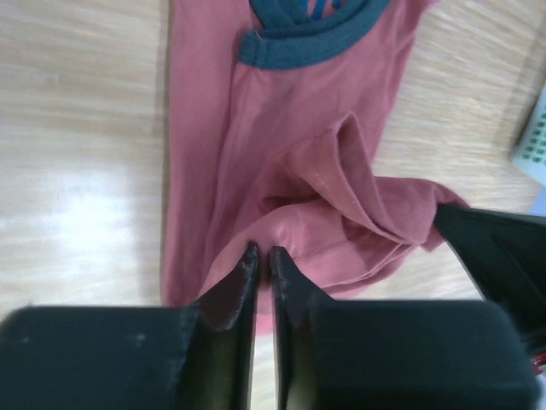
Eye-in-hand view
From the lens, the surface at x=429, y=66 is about 12 inches away.
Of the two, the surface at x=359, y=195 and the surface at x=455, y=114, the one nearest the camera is the surface at x=359, y=195.
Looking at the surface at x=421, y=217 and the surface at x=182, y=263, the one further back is the surface at x=182, y=263.
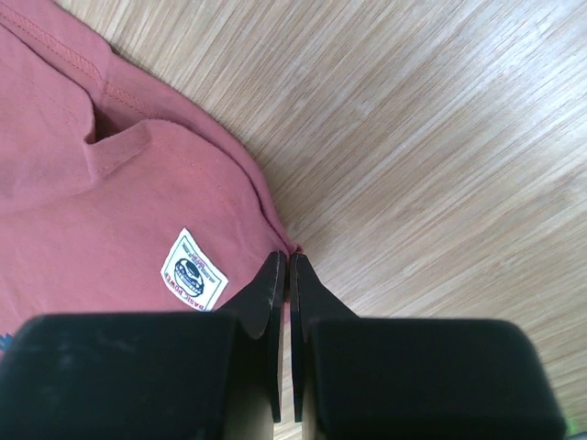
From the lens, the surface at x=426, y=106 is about 5 inches away.
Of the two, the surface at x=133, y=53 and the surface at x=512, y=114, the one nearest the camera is the surface at x=512, y=114.
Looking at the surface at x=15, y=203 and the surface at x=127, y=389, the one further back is the surface at x=15, y=203.
